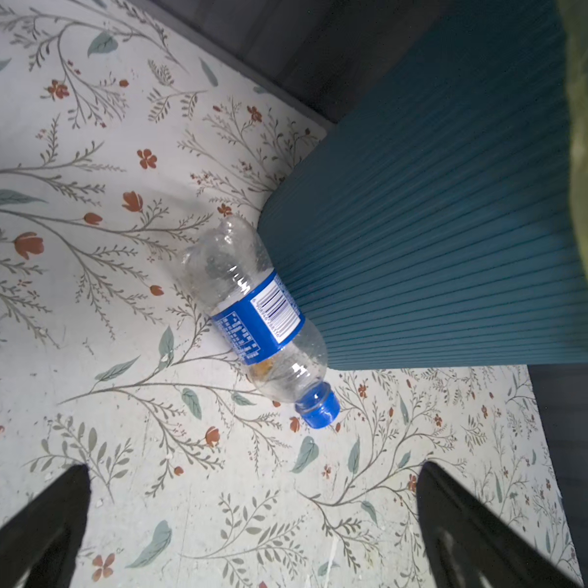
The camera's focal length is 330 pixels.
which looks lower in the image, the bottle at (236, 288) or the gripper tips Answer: the gripper tips
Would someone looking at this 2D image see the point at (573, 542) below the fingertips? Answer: yes
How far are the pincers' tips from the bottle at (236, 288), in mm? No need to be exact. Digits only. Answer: 129
